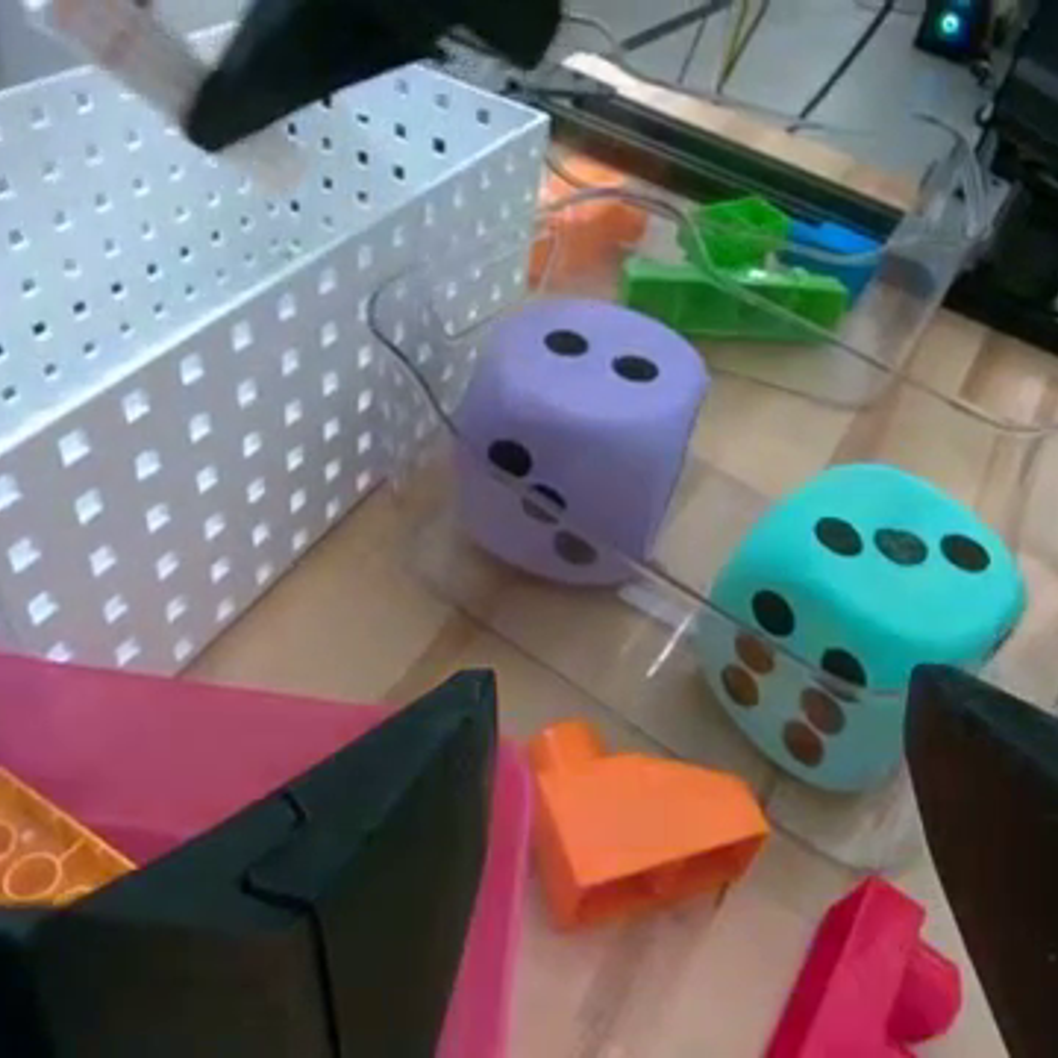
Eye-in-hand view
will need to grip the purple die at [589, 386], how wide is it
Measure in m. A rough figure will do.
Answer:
0.08m
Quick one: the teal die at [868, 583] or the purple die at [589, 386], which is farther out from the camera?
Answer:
the purple die
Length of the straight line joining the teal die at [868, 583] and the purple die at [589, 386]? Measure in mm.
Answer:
118mm
